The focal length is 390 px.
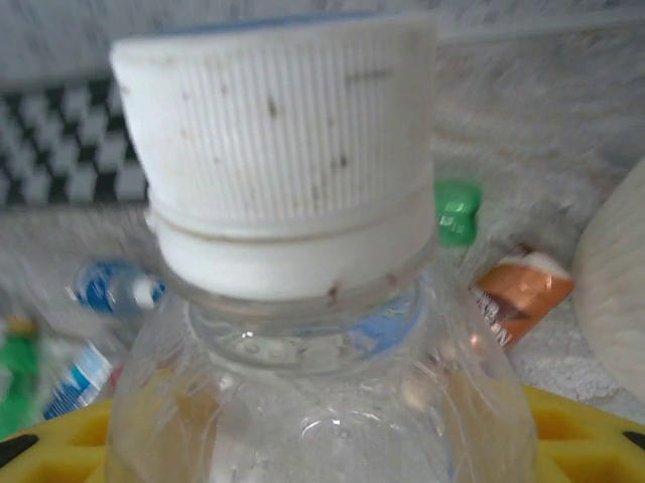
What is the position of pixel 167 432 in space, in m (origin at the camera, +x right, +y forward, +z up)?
(-0.027, 0.068, -0.033)

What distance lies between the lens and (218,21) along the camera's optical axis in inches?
19.67

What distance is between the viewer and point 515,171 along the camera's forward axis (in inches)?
14.96

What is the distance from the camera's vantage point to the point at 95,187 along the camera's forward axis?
1.600 ft

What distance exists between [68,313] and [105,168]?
196 millimetres

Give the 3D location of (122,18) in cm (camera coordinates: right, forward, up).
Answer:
(-26.7, 51.6, 29.6)

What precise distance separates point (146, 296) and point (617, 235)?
1.362 feet

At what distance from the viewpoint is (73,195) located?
497 millimetres

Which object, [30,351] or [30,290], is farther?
[30,290]

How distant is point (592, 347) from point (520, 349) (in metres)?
0.054

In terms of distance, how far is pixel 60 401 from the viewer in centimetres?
41.2

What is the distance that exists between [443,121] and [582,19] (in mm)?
171

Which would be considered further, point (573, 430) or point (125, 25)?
point (125, 25)

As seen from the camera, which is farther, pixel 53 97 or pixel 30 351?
pixel 53 97

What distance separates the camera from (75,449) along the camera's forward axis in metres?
0.060

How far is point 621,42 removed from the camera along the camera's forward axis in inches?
14.88

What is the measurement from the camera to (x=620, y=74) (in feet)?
1.218
